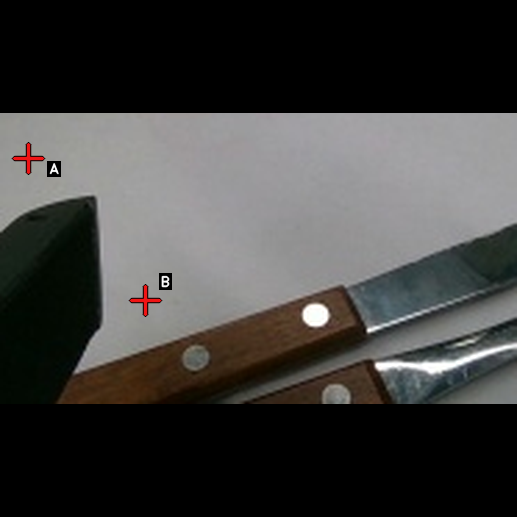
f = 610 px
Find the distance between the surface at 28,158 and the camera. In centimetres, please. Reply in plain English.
The camera is separated from the surface at 28,158 by 18.5 cm.
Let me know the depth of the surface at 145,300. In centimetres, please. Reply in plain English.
The depth of the surface at 145,300 is 15.2 cm.
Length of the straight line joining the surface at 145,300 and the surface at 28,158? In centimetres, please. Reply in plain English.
The surface at 145,300 and the surface at 28,158 sit about 6.8 cm from each other.
